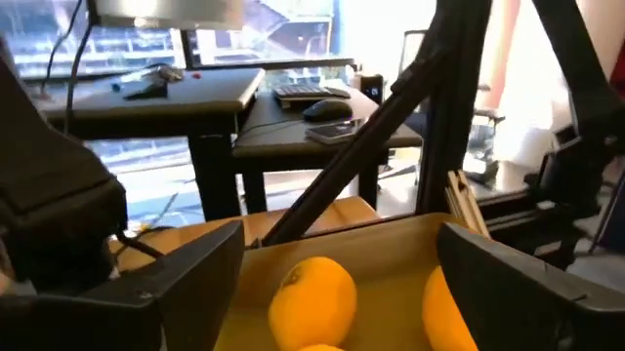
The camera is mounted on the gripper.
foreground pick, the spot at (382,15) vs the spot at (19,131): The spot at (19,131).
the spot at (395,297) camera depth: 30.1 centimeters.
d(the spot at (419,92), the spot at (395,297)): 19.3 centimeters.
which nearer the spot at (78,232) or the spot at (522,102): The spot at (78,232).
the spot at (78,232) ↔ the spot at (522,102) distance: 287.5 centimeters.
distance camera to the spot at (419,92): 28.2 centimeters.
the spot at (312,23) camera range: 300.0 centimeters.
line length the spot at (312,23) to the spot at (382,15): 65.7 centimeters.
